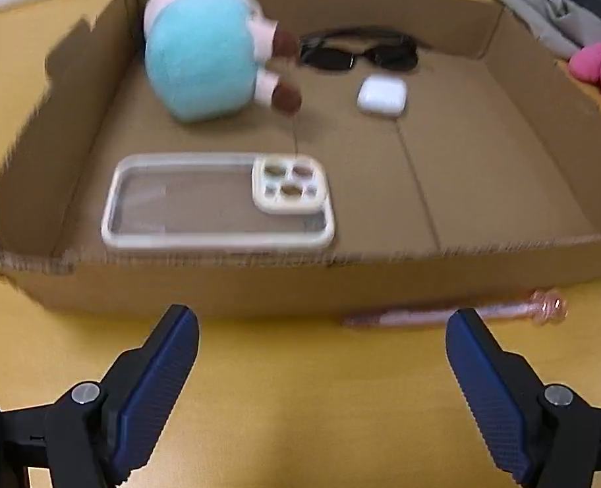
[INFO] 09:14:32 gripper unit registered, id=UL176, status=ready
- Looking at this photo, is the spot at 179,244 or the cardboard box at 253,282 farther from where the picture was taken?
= spot at 179,244
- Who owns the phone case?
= I can't tell from the photo who owns it.
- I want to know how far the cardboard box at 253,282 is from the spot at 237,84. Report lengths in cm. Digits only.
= 17.3
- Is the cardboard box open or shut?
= The cardboard box is open at the top.
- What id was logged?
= The logged id is UL176.
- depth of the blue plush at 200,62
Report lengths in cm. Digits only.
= 26.3
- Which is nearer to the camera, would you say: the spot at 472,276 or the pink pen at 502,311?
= spot at 472,276
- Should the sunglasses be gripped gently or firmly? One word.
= Gently
